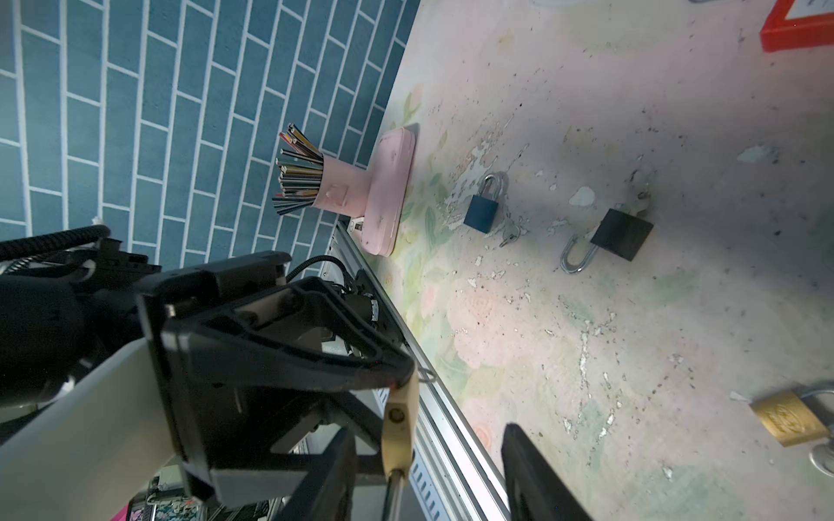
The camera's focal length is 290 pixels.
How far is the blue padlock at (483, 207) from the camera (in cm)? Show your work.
True size ≈ 6.4 cm
Opposite edges: (475, 229), (495, 175)
Size in the image = √((495 - 475)² + (229 - 175)²) = 58 px
Distance from the camera = focal length · true size / size in the image = 290 · 6.4 / 58 = 32.0 cm
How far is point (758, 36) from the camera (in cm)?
18.5
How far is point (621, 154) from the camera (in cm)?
24.0
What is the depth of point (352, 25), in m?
0.57
